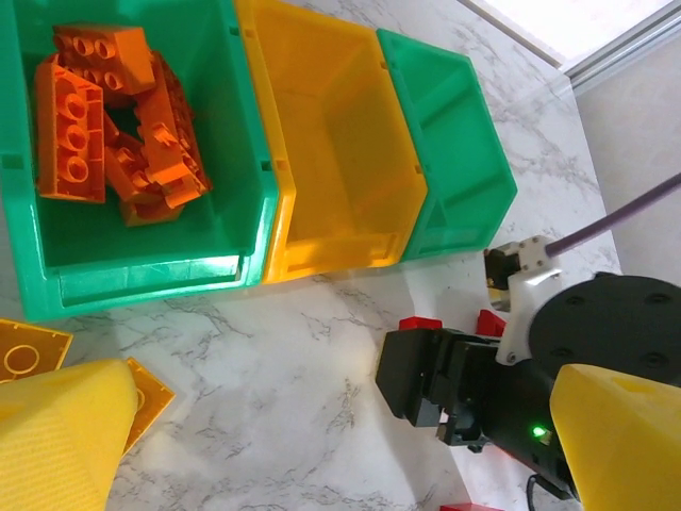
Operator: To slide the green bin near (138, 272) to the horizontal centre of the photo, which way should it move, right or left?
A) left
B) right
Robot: B
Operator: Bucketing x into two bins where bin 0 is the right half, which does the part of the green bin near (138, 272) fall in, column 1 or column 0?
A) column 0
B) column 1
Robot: B
